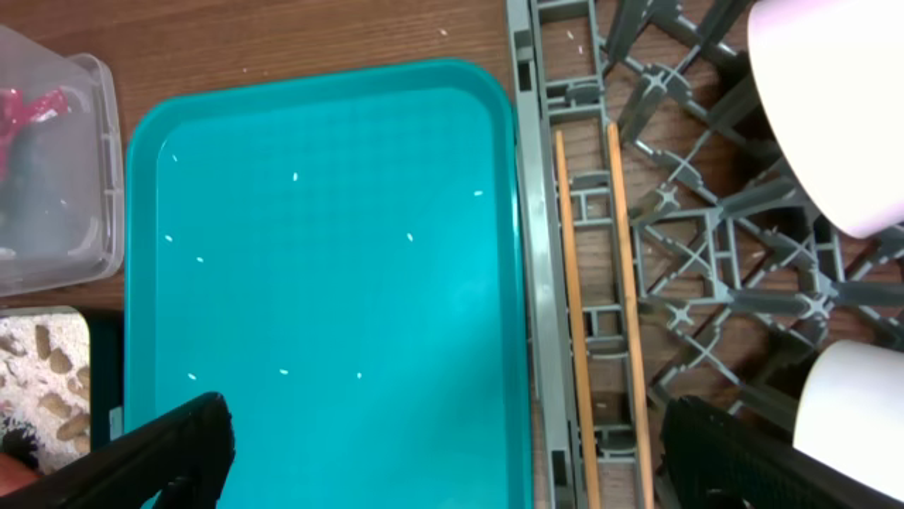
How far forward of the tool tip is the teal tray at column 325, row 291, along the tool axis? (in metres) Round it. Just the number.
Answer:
0.21
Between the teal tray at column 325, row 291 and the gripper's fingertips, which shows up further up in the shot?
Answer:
the teal tray at column 325, row 291
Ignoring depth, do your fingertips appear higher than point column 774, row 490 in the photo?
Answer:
yes
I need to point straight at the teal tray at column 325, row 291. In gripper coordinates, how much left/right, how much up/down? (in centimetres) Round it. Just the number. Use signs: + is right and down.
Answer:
(-9, 9)
